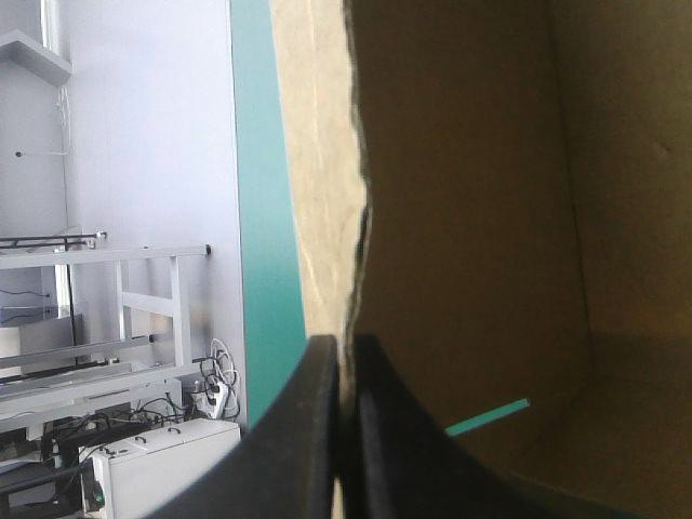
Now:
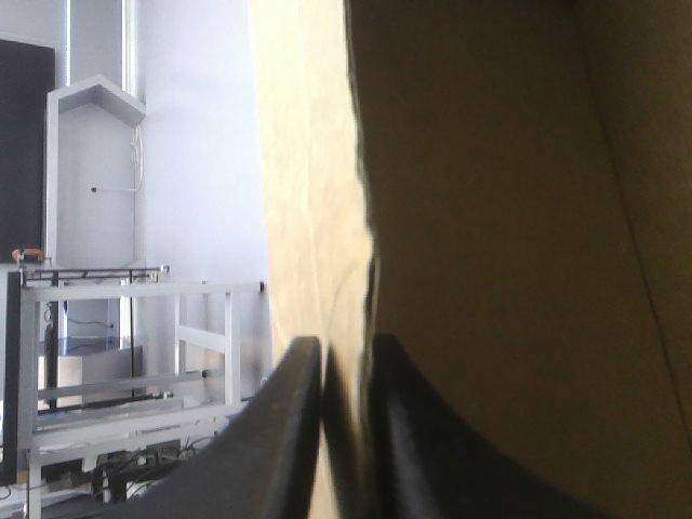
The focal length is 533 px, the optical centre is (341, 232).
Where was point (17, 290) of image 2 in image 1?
out of view
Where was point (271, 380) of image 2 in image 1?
on the gripper
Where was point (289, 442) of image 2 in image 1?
on the gripper
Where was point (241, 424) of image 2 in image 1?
on the gripper
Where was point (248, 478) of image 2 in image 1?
on the gripper
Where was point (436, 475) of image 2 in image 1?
on the gripper
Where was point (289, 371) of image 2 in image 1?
on the gripper
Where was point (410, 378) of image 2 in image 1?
on the gripper
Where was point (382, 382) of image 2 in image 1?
on the gripper
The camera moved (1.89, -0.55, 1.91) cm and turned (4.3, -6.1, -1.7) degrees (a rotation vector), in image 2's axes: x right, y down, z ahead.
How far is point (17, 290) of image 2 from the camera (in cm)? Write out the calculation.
Match in image 1: out of view, so can't triangulate
Depth by eye ≈ 236.0 cm
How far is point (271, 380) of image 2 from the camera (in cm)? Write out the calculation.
Match in image 1: it moves with the camera, so can't triangulate
Depth by eye ≈ 9.4 cm
